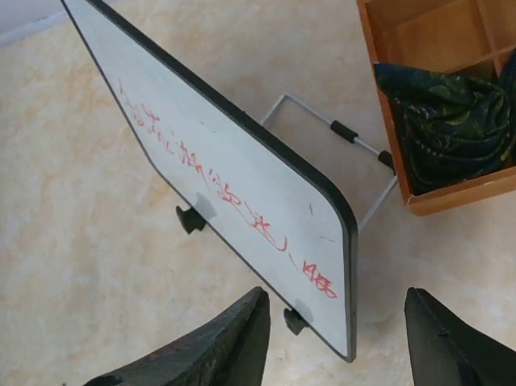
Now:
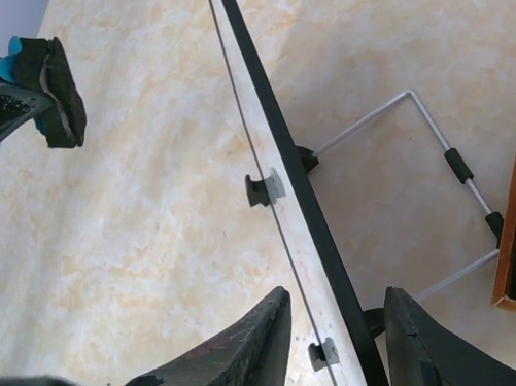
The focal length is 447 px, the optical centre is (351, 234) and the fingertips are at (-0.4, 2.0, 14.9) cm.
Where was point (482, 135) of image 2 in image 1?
[352, 104]
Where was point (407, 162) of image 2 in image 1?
[304, 145]
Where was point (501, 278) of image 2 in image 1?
[404, 186]
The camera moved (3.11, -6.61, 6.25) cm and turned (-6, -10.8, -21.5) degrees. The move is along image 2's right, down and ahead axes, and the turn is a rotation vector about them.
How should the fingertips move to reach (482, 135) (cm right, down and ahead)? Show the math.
In image 1: (352, 104)
Lens distortion: small
Corrected for the turn = (352, 104) rotated by (6, 10.8, 21.5) degrees = (497, 74)
Shift in y = 74 - 135 = -61 px
Pixels from centre = 74 - 234 = -160 px
Depth = (focal length · move down - pixels from centre · move ahead) / shift = (447 · (-6.61) - (-160) · 6.25) / (-61) = (-2954.67 - (-1000)) / (-61) = -1954.67 / (-61) = 32.0 cm
Right of the camera = (x - centre x) · depth / focal length = (482 - 351) · 32.0 / 447 = 9.4 cm
Down from the camera = (y - centre y) · depth / focal length = (135 - 234) · 32.0 / 447 = -7.1 cm
Offset = (right, down, depth) - fingertips = (9.4, -7.1, 32.0) - (-0.4, 2.0, 14.9) = (9.8, -9.1, 17.1) cm
Between the fingers? no
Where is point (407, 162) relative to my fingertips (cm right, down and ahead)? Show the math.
In image 1: (304, 145)
Lens distortion: small
Corrected for the turn = (304, 145) rotated by (6, 10.8, 21.5) degrees = (433, 100)
Shift in y = 100 - 162 = -62 px
Pixels from centre = 100 - 234 = -134 px
Depth = (focal length · move down - pixels from centre · move ahead) / shift = (447 · (-6.61) - (-134) · 6.25) / (-62) = (-2954.67 - (-837.5)) / (-62) = -2117.17 / (-62) = 34.1 cm
Right of the camera = (x - centre x) · depth / focal length = (407 - 351) · 34.1 / 447 = 4.3 cm
Down from the camera = (y - centre y) · depth / focal length = (162 - 234) · 34.1 / 447 = -5.5 cm
Offset = (right, down, depth) - fingertips = (4.3, -5.5, 34.1) - (-0.4, 2.0, 14.9) = (4.7, -7.5, 19.2) cm
Between the fingers? no
